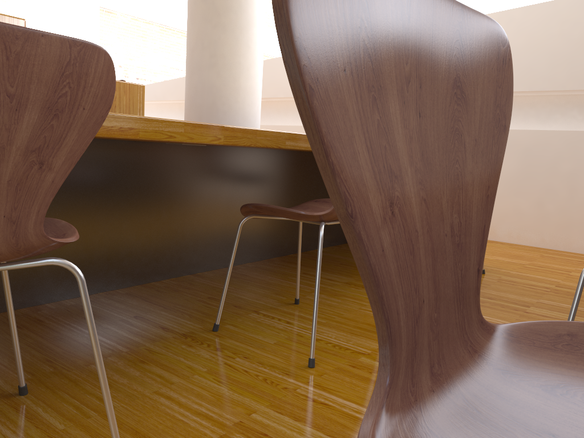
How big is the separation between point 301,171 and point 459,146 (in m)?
2.29

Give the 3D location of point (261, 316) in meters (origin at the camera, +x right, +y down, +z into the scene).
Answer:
(-0.10, 0.33, 1.69)

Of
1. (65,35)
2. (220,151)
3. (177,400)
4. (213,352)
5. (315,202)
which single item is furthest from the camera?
(65,35)

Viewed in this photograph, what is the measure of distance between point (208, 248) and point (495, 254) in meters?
1.84

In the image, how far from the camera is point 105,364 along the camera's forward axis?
126 centimetres

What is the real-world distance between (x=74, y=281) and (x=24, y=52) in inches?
49.4

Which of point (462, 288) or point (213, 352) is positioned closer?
point (462, 288)

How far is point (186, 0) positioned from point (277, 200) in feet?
13.1

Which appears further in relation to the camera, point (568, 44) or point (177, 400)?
point (568, 44)

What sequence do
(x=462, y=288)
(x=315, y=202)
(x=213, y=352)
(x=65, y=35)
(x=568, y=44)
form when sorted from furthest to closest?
(x=65, y=35) > (x=568, y=44) > (x=315, y=202) > (x=213, y=352) > (x=462, y=288)

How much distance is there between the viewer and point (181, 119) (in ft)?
19.6

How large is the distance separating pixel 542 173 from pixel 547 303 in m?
1.65

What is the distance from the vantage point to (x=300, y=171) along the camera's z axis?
271 cm

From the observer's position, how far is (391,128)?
34cm

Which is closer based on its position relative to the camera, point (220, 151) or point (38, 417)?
point (38, 417)

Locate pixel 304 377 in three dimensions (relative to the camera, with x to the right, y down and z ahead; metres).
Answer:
(0.03, 0.39, 1.25)

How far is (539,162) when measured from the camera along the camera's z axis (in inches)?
135

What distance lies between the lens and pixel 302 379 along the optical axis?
1.24 m

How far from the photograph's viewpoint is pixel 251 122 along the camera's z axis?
9.05 ft

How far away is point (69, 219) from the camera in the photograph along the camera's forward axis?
1720mm

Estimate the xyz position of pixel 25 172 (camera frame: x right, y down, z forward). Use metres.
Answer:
(-0.37, -0.06, 0.70)

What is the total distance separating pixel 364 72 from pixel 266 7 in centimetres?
504

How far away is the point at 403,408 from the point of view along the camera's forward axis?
0.32 metres
